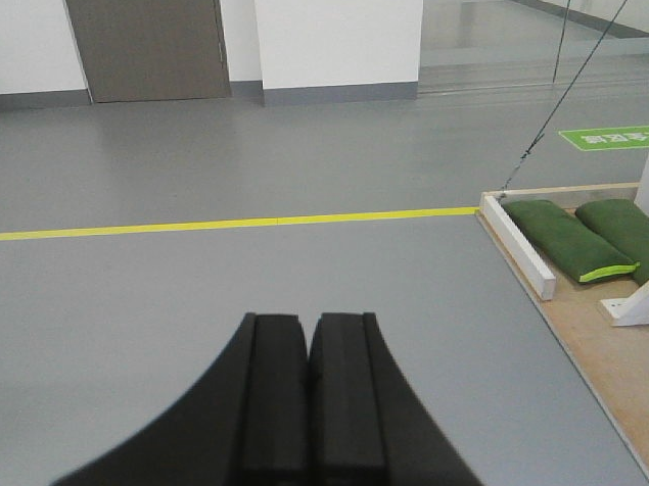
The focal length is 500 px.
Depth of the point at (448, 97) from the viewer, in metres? 3.064 metres
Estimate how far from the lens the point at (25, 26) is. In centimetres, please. 300.8 centimetres
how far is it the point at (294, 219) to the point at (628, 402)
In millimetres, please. 1178 millimetres
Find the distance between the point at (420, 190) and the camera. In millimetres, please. 2066 millimetres
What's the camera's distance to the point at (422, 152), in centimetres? 239.1 centimetres
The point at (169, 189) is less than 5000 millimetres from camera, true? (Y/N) Y
